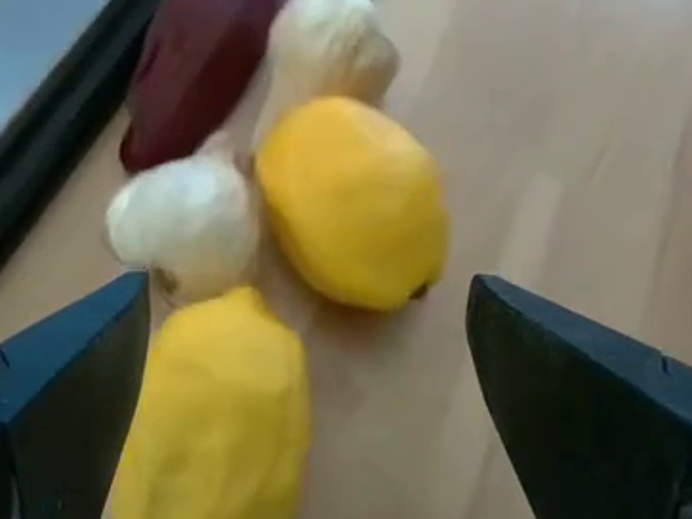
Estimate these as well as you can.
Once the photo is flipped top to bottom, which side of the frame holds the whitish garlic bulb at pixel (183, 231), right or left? left
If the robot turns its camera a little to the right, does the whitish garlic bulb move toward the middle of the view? no
